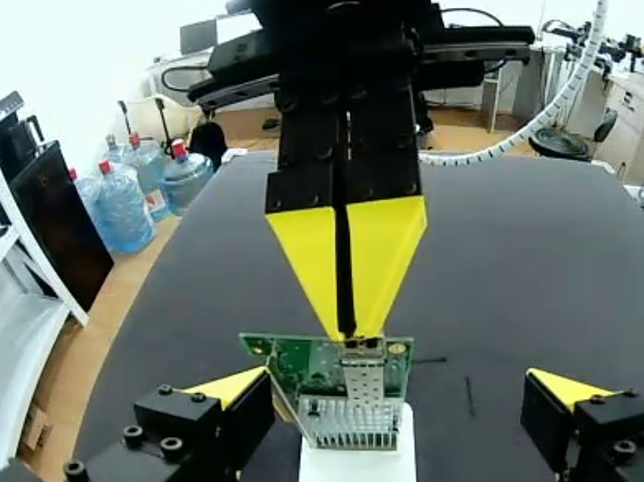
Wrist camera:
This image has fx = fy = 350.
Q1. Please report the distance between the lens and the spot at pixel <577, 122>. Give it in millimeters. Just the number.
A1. 1713

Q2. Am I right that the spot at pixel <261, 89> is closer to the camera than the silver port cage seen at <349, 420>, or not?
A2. yes

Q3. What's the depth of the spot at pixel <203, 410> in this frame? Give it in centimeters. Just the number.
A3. 7.1

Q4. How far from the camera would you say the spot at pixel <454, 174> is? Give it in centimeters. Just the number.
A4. 47.3

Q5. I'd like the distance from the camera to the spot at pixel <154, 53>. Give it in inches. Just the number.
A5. 87.7

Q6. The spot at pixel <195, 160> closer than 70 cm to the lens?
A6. no

